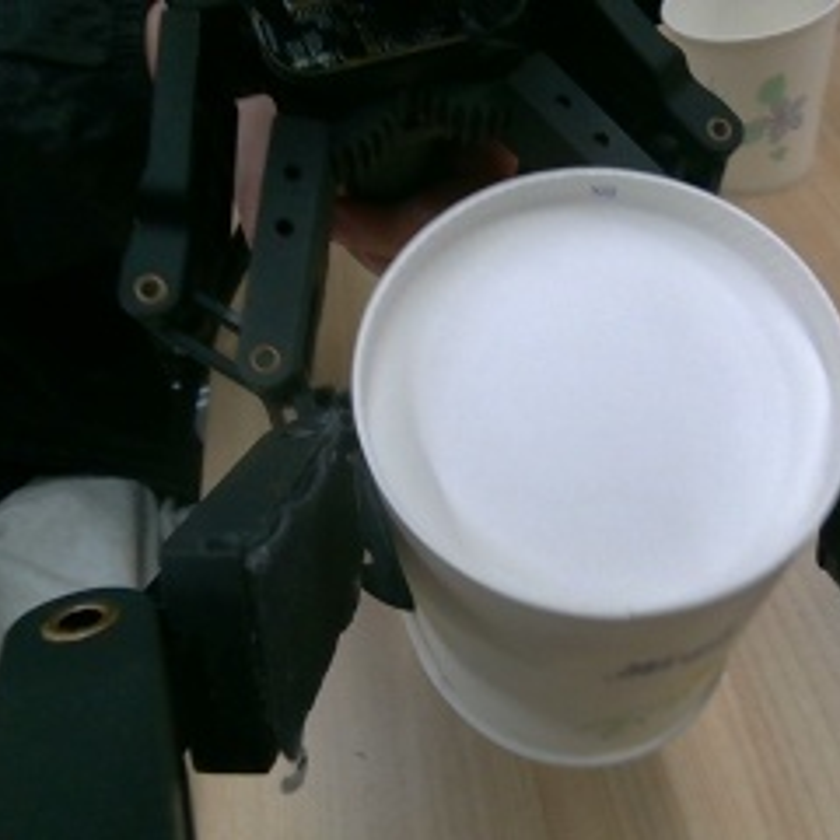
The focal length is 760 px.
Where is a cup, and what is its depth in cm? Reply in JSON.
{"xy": [603, 400], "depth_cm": 8.5}
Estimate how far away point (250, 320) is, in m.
0.129
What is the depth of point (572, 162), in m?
0.151
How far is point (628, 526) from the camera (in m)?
0.079
